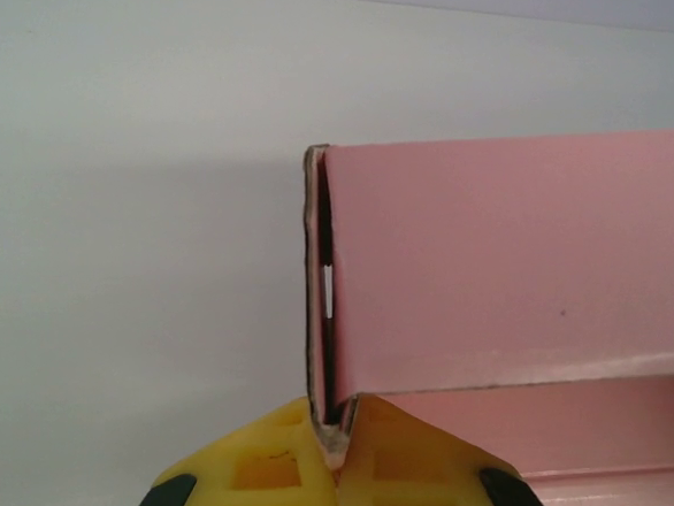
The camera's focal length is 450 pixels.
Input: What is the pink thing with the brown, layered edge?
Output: A folded cardboard box
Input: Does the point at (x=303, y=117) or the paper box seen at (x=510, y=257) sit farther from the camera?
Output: The point at (x=303, y=117), I'd say.
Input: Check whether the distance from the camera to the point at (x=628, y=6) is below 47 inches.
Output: yep
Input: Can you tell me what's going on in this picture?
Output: Two yellow gripper fingers are at the corner of a pink cardboard object resting against a plain pale background.
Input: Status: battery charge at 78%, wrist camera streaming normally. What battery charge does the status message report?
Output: The battery charge is reported as 78%.
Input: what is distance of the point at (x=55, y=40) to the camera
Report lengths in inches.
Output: That's 12.9 inches.
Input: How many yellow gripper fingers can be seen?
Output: There are two yellow gripper fingers.
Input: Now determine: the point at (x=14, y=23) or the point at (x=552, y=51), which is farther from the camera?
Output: The point at (x=552, y=51) is the farther one.
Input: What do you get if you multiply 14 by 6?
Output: Multiplying 14 by 6 gives 84.
